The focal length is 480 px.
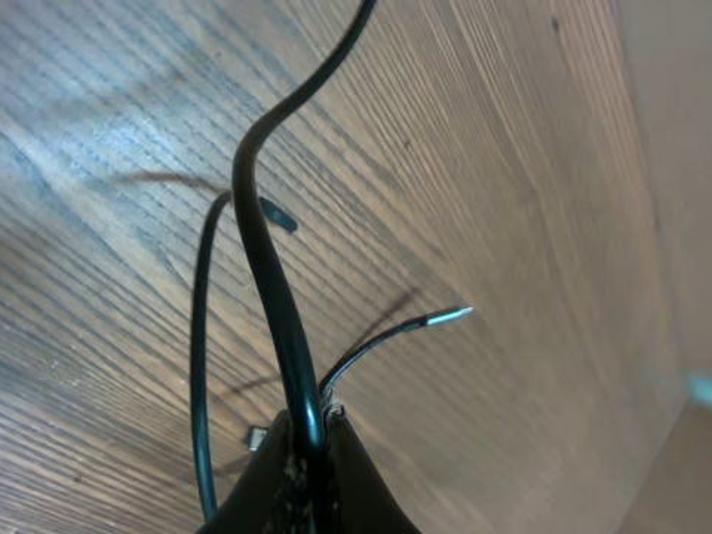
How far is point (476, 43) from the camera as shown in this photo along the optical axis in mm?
307

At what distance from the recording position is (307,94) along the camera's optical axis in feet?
0.759

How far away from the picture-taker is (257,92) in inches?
8.71

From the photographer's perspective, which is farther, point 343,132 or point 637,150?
point 637,150

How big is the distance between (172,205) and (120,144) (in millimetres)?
33

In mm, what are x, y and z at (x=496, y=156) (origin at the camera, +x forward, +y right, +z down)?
(347, 98, -78)

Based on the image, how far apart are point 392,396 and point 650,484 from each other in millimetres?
678

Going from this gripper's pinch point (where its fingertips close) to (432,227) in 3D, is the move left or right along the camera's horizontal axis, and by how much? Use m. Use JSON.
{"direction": "right", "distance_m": 0.058}

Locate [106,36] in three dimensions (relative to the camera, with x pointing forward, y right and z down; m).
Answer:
(0.176, -0.095, -0.088)

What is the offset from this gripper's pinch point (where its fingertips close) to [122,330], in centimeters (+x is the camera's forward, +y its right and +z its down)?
(11.2, -9.6, -0.6)

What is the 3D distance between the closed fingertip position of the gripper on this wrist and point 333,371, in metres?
0.201

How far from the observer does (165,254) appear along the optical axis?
0.692 feet

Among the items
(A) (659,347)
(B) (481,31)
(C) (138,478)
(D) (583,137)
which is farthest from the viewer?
(A) (659,347)

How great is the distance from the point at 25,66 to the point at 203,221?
0.294 ft

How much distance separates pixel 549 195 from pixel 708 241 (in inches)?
10.53

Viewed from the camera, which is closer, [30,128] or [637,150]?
[30,128]

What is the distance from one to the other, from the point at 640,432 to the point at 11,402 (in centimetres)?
78.2

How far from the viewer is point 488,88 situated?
0.325 meters

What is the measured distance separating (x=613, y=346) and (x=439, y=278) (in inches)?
13.42

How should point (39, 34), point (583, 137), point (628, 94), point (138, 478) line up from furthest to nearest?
point (628, 94)
point (583, 137)
point (138, 478)
point (39, 34)

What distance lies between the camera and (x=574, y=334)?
498 mm

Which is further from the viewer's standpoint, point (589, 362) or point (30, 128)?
point (589, 362)

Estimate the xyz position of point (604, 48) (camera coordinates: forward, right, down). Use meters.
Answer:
(0.403, 0.200, -0.177)

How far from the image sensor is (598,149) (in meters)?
0.436

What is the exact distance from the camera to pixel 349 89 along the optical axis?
0.254 meters

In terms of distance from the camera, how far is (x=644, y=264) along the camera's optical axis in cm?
57.0

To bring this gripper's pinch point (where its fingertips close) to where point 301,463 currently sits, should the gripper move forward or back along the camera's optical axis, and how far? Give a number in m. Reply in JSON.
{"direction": "back", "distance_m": 0.018}
